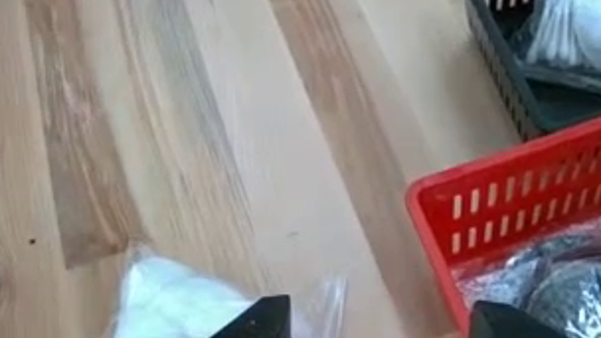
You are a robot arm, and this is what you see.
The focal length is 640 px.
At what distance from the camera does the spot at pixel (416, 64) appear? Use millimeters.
Its depth is about 321 mm.

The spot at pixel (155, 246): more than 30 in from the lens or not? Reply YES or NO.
NO

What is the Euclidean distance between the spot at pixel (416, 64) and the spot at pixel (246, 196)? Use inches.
Estimated: 4.3 in.

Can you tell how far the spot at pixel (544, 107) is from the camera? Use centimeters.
About 29.6 cm.

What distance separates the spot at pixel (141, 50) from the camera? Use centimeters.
That's 34.7 cm.

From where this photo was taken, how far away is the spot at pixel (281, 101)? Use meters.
I'd estimate 0.320 m.

